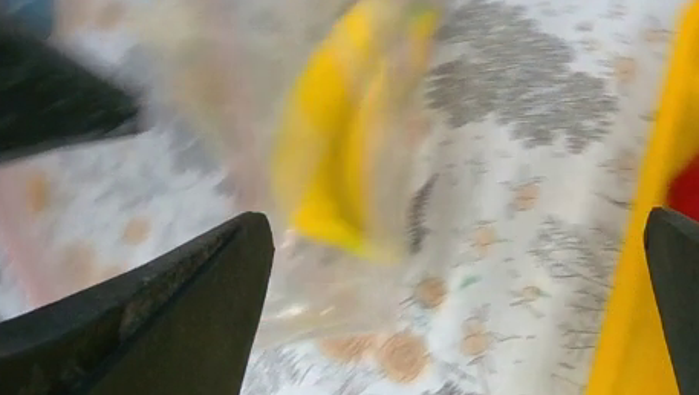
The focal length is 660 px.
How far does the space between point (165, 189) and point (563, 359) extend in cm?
29.4

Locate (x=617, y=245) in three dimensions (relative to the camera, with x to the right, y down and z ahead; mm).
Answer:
(147, 27, 349)

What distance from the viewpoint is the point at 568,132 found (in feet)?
1.23

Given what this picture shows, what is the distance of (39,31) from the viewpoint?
217mm

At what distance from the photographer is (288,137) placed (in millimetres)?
369

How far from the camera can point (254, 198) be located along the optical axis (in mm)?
456

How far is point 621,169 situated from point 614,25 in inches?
3.61

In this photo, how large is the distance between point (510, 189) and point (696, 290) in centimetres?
27.4

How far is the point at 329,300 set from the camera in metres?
0.41

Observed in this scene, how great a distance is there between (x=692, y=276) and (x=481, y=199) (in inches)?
10.86

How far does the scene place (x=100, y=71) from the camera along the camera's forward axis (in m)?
0.23

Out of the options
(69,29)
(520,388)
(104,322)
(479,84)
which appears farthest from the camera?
(69,29)

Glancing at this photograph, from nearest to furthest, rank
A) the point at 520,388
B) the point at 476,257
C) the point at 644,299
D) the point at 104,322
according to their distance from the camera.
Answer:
1. the point at 104,322
2. the point at 644,299
3. the point at 520,388
4. the point at 476,257

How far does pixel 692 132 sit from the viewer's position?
34.1cm

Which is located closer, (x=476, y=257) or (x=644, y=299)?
(x=644, y=299)

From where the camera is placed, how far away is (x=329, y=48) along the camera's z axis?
36.9cm

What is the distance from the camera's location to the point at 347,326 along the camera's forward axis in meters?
0.41

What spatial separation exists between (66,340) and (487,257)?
0.32m

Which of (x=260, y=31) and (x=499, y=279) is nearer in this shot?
(x=499, y=279)

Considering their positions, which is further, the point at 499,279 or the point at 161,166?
the point at 161,166

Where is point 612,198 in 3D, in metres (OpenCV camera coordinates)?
(0.147, 0.001, 0.355)

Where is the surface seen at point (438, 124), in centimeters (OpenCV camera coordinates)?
(5.6, -4.6, 41.2)

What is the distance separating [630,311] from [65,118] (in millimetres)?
234
